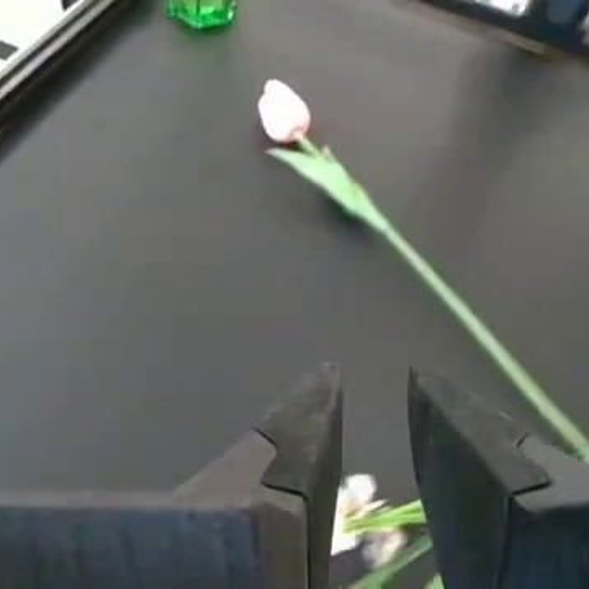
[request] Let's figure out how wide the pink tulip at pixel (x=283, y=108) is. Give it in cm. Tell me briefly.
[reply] The width across the pink tulip at pixel (x=283, y=108) works out to 3.3 cm.
